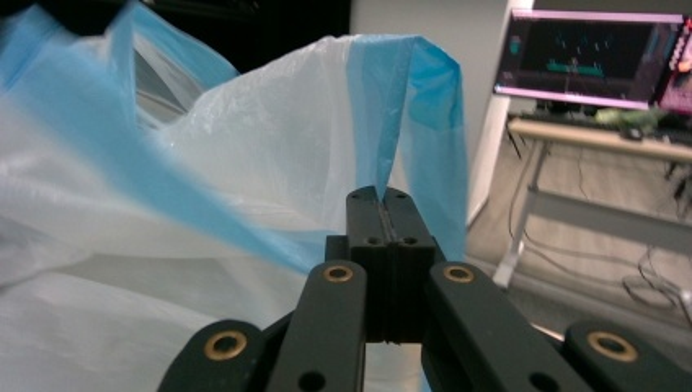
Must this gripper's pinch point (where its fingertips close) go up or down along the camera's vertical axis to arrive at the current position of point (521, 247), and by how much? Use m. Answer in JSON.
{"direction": "down", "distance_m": 0.272}

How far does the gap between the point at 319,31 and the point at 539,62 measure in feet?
3.141

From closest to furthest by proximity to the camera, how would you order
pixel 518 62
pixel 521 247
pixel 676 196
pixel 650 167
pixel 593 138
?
pixel 593 138 → pixel 518 62 → pixel 521 247 → pixel 676 196 → pixel 650 167

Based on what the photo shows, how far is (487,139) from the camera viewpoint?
72.49 inches

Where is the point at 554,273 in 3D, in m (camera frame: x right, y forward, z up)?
(1.034, 1.737, -0.380)

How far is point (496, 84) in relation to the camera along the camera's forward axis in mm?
1606

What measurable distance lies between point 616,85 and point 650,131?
26.9 cm

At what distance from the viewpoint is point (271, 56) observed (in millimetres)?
1478

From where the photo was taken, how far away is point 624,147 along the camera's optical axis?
3.820 feet

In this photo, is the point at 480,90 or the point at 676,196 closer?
the point at 480,90

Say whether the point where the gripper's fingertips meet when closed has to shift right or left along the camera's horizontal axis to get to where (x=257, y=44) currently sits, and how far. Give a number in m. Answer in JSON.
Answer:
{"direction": "left", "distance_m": 0.370}

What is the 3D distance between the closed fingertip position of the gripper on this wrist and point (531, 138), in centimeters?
141.5

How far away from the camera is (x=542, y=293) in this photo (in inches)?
62.83

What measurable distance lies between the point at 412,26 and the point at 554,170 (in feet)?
7.860

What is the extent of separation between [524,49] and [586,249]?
1191 millimetres

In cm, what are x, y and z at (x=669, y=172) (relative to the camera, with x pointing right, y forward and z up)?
(307.6, 332.4, 22.9)

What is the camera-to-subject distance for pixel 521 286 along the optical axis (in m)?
1.635

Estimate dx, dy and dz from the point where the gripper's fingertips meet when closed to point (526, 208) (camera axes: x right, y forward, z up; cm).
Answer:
(88.4, 162.0, -4.9)

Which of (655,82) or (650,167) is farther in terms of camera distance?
(650,167)

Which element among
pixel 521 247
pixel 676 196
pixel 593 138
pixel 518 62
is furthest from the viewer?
pixel 676 196

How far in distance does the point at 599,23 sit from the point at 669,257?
138.4cm

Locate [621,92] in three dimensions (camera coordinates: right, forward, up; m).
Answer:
(1.139, 1.446, 0.429)

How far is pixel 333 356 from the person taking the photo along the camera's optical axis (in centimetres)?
4.3

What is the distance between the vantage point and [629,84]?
1.428 m

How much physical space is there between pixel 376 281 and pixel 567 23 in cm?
181.5

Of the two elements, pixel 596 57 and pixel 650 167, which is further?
pixel 650 167

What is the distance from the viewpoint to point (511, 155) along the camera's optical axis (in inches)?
146.32
